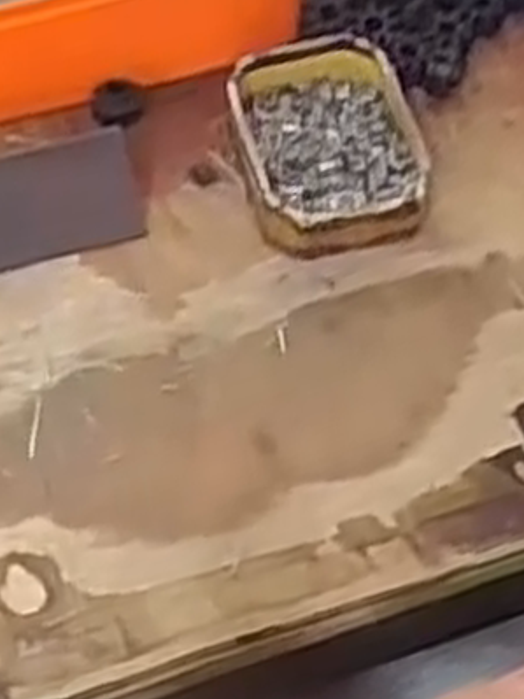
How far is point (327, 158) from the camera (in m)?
0.484
